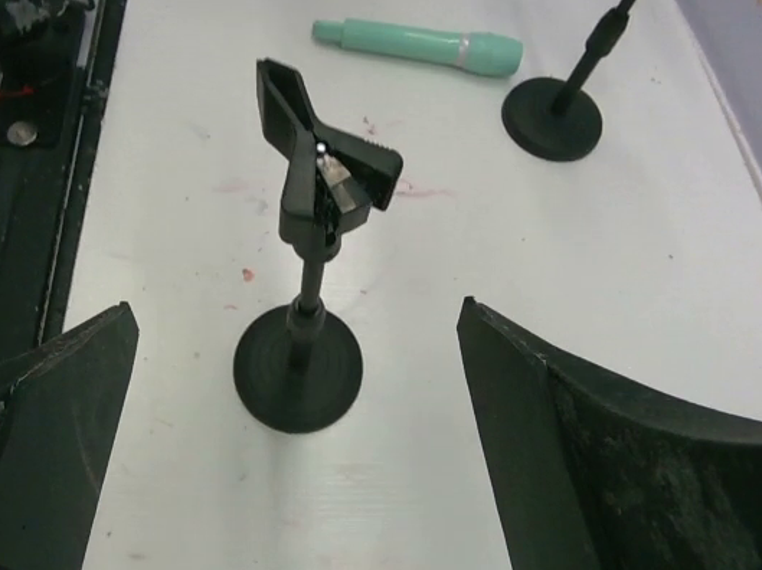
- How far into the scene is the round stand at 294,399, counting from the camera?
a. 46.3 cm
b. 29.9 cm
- a
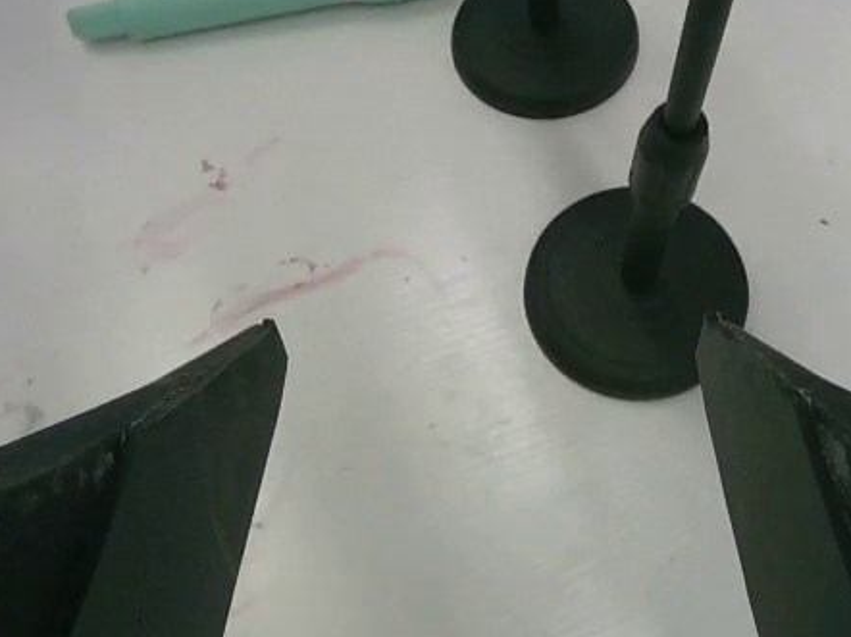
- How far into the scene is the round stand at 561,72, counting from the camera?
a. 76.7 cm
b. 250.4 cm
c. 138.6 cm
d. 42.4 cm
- d
